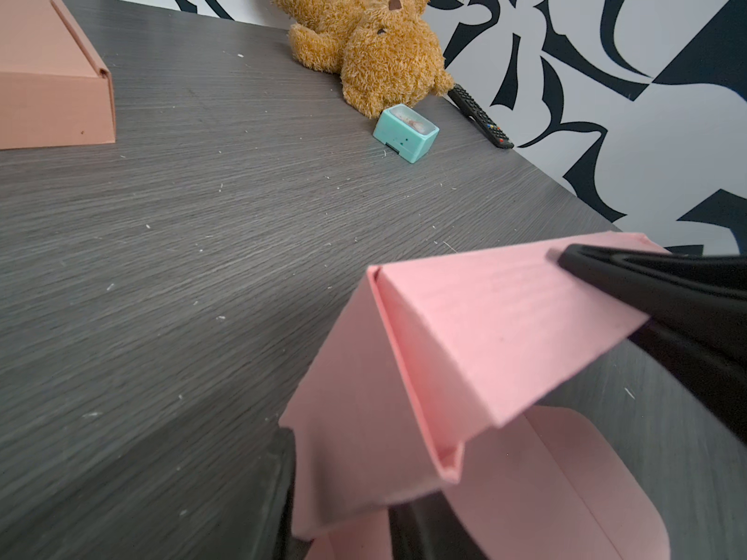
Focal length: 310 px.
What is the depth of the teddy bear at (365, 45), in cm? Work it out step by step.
True size ≈ 16.4 cm
Endpoints: (304, 65), (428, 26)
Size in pixels = √((428 - 304)² + (65 - 26)²) = 130 px
Depth = focal length × true size / size in pixels = 310 × 16.4 / 130 = 39.1 cm
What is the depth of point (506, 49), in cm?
57.2
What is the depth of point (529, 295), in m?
0.085
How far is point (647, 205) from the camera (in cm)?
50.8
